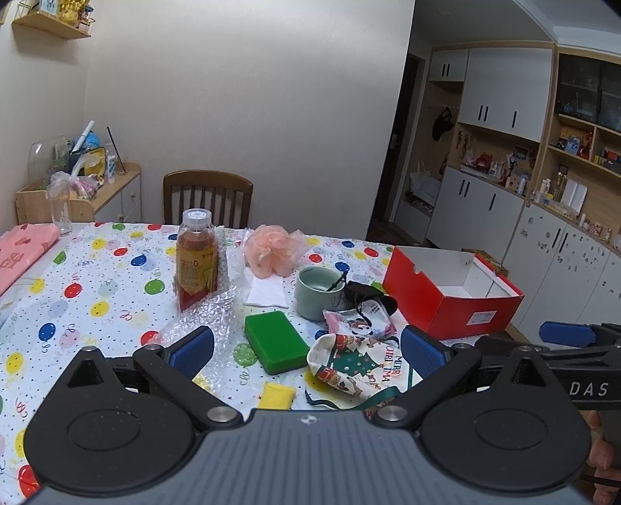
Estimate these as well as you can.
Query: Check this for me: is the pale green mug wider than 200 millimetres?
Result: no
Query: From the viewpoint of the camera, is the bubble wrap at (218, 311) to the right or left of the pale green mug?
Result: left
Query: Tell me the move, in the camera's own directions (left/right, up/down, forward/back), that brings the green sponge at (276, 344) to where the pale green mug at (313, 298) is. Answer in mm. A rough figure will do. Use signs: + is left and down and forward.
Result: [-54, -56, 76]
